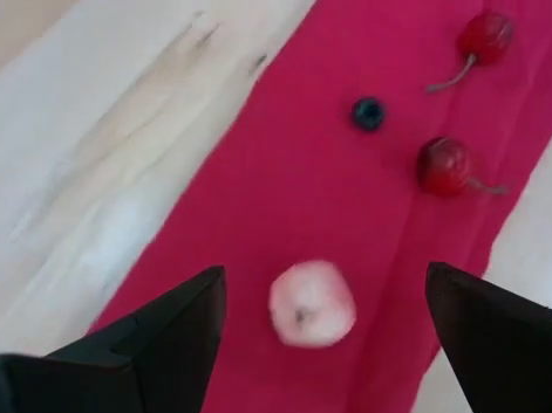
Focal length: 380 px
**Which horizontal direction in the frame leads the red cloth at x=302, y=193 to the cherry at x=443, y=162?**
Right

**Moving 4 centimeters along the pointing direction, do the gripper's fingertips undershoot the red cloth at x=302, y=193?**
Yes

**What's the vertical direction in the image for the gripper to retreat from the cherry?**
Down

